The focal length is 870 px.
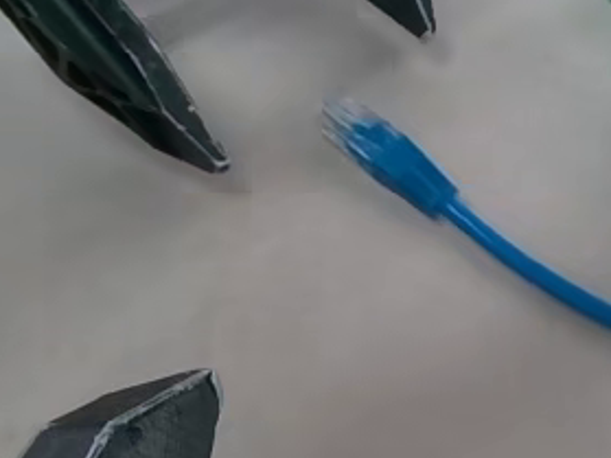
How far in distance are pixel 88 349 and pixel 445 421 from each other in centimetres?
7.5

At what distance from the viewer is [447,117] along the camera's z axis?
230 millimetres

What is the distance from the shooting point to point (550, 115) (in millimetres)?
232

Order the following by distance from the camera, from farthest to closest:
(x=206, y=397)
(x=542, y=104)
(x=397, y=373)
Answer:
(x=542, y=104)
(x=397, y=373)
(x=206, y=397)

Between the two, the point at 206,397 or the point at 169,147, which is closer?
the point at 206,397

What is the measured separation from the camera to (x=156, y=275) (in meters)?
0.196

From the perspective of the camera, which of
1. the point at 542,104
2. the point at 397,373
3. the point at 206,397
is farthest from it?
the point at 542,104

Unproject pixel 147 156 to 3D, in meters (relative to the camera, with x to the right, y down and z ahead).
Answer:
(-0.037, -0.017, 0.217)

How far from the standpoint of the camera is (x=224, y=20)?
249mm

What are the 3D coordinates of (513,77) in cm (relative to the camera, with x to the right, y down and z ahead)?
(5.9, -4.3, 24.1)

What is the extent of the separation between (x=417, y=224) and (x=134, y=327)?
0.069m

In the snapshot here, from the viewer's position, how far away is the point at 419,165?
216 mm

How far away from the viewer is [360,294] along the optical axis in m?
0.194

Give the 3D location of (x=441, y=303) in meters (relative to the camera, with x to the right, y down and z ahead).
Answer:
(0.031, 0.017, 0.193)

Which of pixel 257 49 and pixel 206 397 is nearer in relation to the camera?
pixel 206 397

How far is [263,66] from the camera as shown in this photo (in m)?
0.238

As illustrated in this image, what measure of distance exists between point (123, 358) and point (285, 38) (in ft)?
0.346

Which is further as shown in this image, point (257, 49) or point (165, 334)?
point (257, 49)

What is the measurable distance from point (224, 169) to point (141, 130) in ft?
0.069

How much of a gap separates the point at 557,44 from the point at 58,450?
212 millimetres

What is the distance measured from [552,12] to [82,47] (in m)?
0.138

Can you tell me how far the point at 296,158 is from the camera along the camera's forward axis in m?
0.219

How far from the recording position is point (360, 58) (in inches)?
9.56
